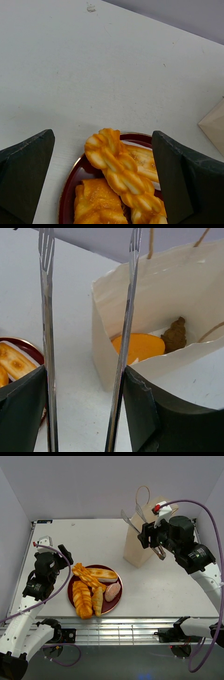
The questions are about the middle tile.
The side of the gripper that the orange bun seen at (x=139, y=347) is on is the right.
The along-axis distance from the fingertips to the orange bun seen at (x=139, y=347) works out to 22.6 cm.
